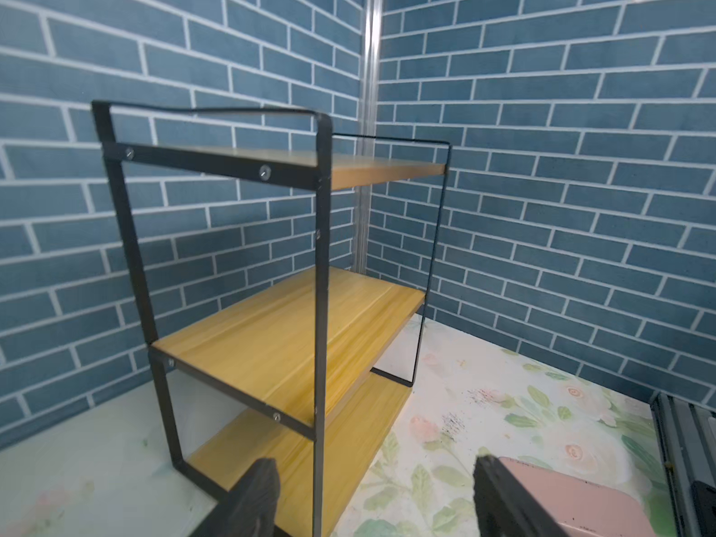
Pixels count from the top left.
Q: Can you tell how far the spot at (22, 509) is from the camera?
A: 0.325 m
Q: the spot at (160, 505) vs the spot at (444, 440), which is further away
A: The spot at (444, 440)
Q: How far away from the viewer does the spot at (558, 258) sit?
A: 0.602 m
